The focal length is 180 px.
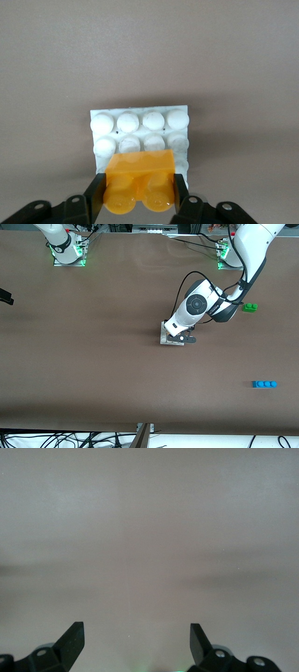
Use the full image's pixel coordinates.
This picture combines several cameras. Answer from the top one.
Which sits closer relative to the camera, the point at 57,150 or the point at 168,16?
the point at 168,16

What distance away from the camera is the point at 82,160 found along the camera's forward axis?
25.0 centimetres

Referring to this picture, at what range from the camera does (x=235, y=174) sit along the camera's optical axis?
281mm

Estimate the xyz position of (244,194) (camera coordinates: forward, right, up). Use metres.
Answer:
(0.291, 0.152, -0.131)

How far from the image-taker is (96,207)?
0.131m

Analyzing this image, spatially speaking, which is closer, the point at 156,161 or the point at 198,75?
the point at 156,161

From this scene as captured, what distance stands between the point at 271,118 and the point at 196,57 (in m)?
0.148

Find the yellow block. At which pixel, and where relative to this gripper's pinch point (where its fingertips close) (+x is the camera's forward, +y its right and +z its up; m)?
(140, 182), offset (-0.015, 0.002, 0.006)

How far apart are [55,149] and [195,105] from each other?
0.657 feet

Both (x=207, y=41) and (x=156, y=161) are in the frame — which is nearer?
(x=156, y=161)

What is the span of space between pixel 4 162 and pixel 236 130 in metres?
0.324

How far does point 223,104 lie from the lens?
0.832 feet

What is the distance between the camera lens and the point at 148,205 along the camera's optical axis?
0.137m

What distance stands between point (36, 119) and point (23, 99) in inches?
1.16

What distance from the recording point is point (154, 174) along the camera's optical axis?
5.79 inches

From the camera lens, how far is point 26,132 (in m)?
0.234

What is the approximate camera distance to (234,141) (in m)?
0.268

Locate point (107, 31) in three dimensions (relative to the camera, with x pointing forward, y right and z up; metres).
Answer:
(0.218, -0.053, 0.100)
